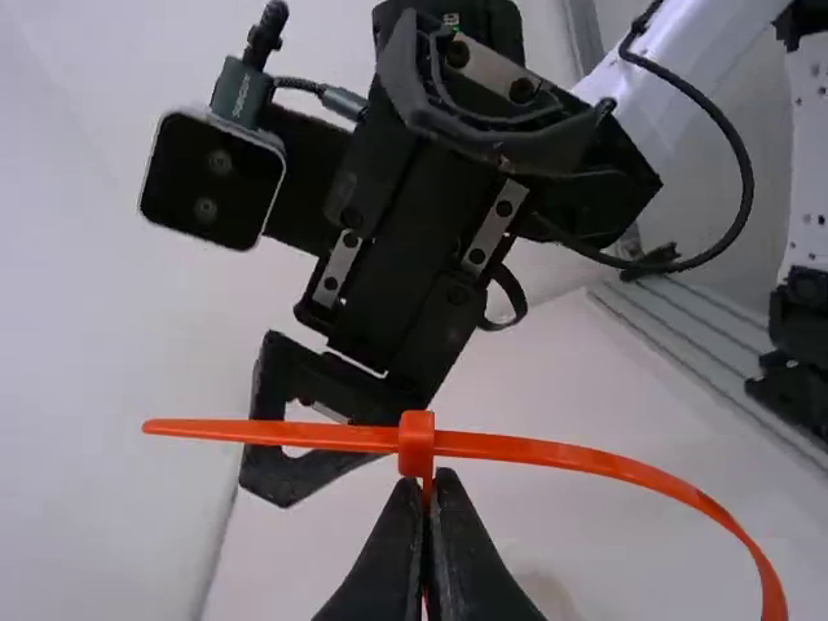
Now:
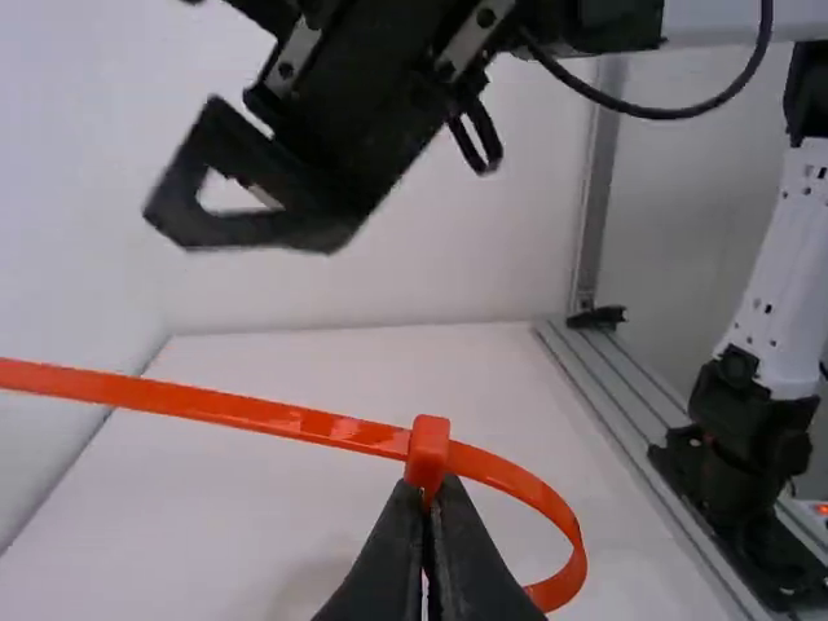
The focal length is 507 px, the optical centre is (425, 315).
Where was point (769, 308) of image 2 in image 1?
[821, 220]
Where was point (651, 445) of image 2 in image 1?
[747, 379]
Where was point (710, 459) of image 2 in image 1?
[810, 381]
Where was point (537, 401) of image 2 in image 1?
[616, 366]
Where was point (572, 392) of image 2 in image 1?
[648, 346]
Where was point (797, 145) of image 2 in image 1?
[795, 48]
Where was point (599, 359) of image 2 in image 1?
[665, 304]
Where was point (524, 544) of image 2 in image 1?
[647, 515]
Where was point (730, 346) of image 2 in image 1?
[793, 268]
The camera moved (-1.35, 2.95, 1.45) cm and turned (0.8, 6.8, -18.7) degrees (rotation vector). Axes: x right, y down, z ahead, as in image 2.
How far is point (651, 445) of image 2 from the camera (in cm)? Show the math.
Same point in image 1: (747, 379)
Lens distortion: small
Corrected for the turn = (747, 379) rotated by (-0.8, -6.8, 18.7) degrees = (634, 467)
Shift in y = 467 - 445 = 22 px
Pixels from centre = 467 - 315 = 152 px
Depth = (focal length * move down - pixels from centre * move ahead) / shift = (507 * 2.95 - 152 * 1.45) / 22 = (1495.65 - 220.4) / 22 = 1275.25 / 22 = 58.0 cm
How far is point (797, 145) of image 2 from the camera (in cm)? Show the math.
Same point in image 1: (795, 48)
Lens distortion: small
Corrected for the turn = (795, 48) rotated by (-0.8, -6.8, 18.7) degrees = (766, 190)
Shift in y = 190 - 145 = 45 px
Pixels from centre = 190 - 315 = -125 px
Depth = (focal length * move down - pixels from centre * move ahead) / shift = (507 * 2.95 - (-125) * 1.45) / 45 = (1495.65 - (-181.25)) / 45 = 1676.9 / 45 = 37.3 cm
